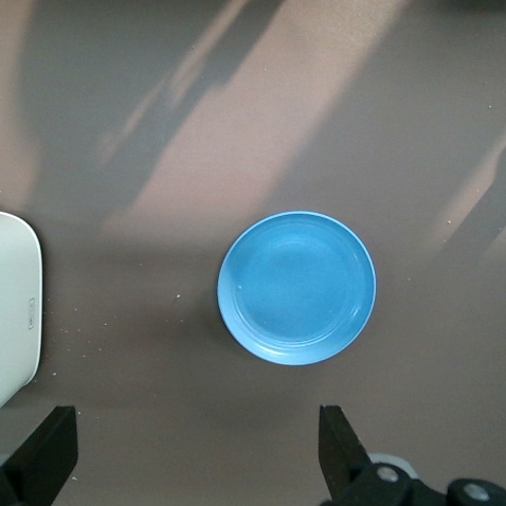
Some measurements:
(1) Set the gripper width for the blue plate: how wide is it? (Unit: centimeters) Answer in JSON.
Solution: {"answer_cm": 19.9}
